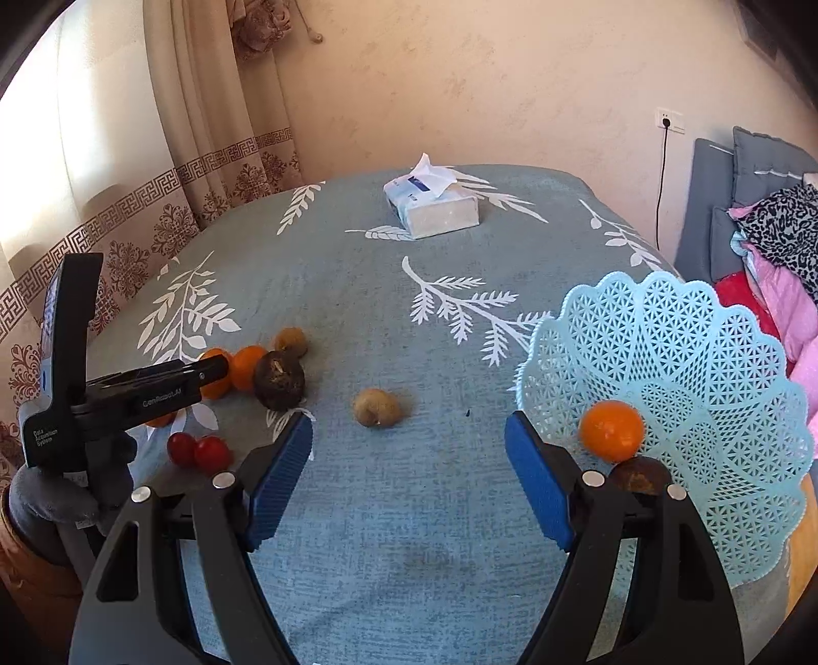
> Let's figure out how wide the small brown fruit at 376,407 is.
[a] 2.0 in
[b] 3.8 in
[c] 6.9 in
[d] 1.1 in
d
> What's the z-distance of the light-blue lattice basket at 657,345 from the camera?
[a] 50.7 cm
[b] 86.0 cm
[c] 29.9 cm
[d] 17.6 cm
d
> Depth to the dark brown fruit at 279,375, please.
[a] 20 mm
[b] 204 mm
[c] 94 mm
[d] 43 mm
b
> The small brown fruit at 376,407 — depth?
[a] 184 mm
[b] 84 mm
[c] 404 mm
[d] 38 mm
a
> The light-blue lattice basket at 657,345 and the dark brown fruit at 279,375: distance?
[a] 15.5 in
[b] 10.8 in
b
